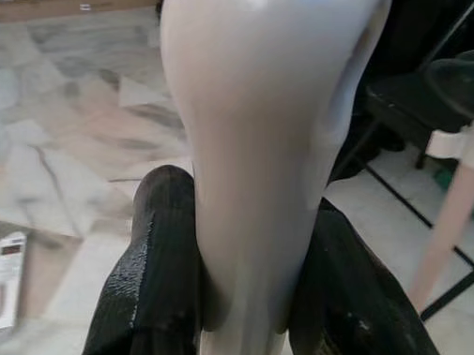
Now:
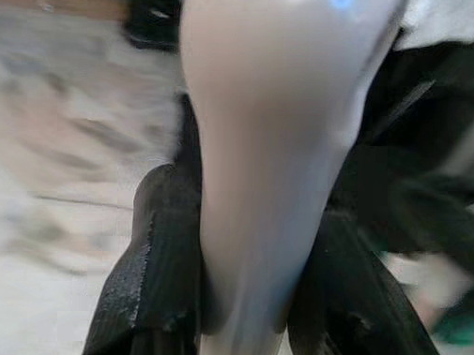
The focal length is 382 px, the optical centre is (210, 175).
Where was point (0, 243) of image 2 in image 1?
[87, 224]
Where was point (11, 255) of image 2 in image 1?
[99, 233]
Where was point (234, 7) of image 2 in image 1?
moved
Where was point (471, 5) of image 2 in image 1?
out of view
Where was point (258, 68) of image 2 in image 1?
moved
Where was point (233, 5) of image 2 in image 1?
moved
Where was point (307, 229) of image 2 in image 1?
on the gripper
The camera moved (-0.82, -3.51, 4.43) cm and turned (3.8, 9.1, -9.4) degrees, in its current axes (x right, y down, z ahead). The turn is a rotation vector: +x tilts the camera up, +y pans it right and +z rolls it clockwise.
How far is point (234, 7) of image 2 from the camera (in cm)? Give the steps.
In image 1: it moved, so can't triangulate
Depth ≈ 6.1 cm
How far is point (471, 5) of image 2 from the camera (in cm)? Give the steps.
In image 1: out of view, so can't triangulate
Depth ≈ 100.4 cm
